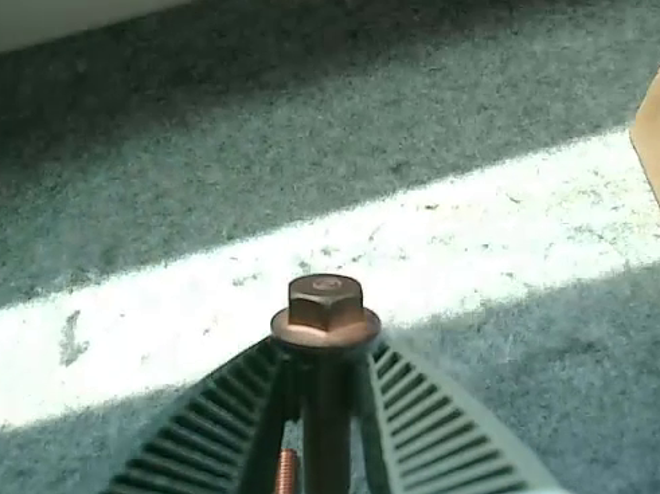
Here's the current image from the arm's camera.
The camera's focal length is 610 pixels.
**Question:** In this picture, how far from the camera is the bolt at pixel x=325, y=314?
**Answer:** 10.8 cm.

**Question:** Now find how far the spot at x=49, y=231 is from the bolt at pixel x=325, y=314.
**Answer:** 27.3 cm.

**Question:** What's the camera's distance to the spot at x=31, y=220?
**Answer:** 33.9 cm.

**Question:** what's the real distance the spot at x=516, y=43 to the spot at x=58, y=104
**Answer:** 28.2 cm.

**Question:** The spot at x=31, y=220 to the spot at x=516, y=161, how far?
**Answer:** 26.6 cm.

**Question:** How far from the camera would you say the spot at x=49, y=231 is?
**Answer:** 33.4 cm.

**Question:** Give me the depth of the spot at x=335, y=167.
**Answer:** 33.3 cm.

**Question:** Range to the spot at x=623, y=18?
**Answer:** 36.0 cm.

